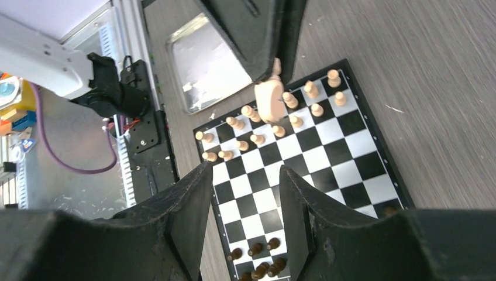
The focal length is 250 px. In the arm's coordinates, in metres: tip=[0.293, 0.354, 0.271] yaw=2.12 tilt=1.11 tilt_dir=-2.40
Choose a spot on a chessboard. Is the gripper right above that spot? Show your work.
Chessboard: at (333, 149)
Spot straight below the gripper: (309, 182)
Offset right in the image ≈ 0.038 m
Offset up in the image ≈ 0.046 m
Image right, in the arm's axes = (cos(yaw), sin(yaw)) = (cos(2.12), sin(2.12)) = (-0.522, 0.853)
Image up, in the arm's axes = (-sin(yaw), cos(yaw)) = (-0.853, -0.522)
Move = offset right · image right + offset up · image up = 0.038 · (-0.522, 0.853) + 0.046 · (-0.853, -0.522) = (-0.059, 0.008) m
Goal = tip + move = (0.293, 0.354) + (-0.059, 0.008) = (0.234, 0.362) m
Distance to move = √((-0.059)² + 0.008²) = 0.060 m
Lined up (within 0.02 m)? 0.060 ≥ 0.02, so no
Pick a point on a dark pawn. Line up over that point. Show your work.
Dark pawn: at (274, 242)
Spot straight below the gripper: (309, 182)
Offset right in the image ≈ -0.050 m
Offset up in the image ≈ -0.086 m
Image right, in the arm's axes = (cos(yaw), sin(yaw)) = (cos(2.12), sin(2.12)) = (-0.522, 0.853)
Image up, in the arm's axes = (-sin(yaw), cos(yaw)) = (-0.853, -0.522)
Move = offset right · image right + offset up · image up = -0.050 · (-0.522, 0.853) + (-0.086) · (-0.853, -0.522) = (0.099, 0.002) m
Goal = tip + move = (0.293, 0.354) + (0.099, 0.002) = (0.392, 0.356) m
Distance to move = √(0.099² + 0.002²) = 0.099 m
Already lined up (within 0.02 m)? 0.099 ≥ 0.02, so no
